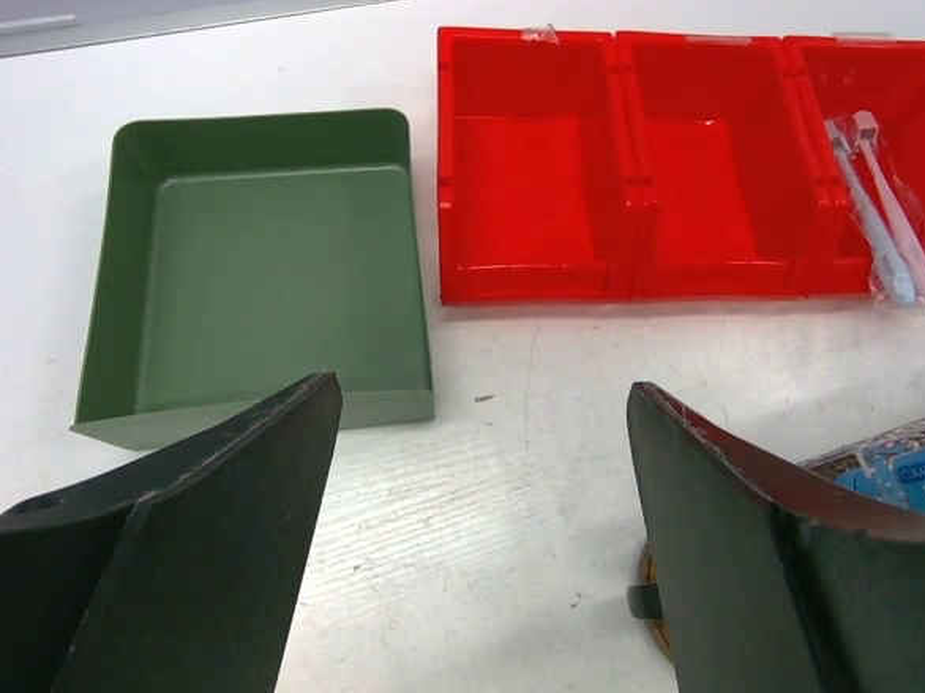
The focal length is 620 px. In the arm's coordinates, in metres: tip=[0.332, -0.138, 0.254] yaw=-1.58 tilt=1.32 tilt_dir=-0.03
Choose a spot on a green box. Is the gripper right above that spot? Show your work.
Green box: pixel (258, 267)
Going straight down, the gripper lands at: (459, 521)
Gap right in the picture ≈ -0.142 m
Gap up in the picture ≈ 0.159 m
Picture right, in the arm's axes = (cos(yaw), sin(yaw)) = (cos(-1.58), sin(-1.58)) = (-0.009, -1.000)
Picture up, in the arm's axes = (-sin(yaw), cos(yaw)) = (1.000, -0.009)
Move = gap right × picture right + gap up × picture up = -0.142 × (-0.009, -1.000) + 0.159 × (1.000, -0.009) = (0.160, 0.141) m
Target = tip + move = (0.332, -0.138) + (0.160, 0.141) = (0.492, 0.003) m
Length of the move = √(0.160² + 0.141²) = 0.213 m
Lined up (within 0.02 m)? 0.213 ≥ 0.02, so no
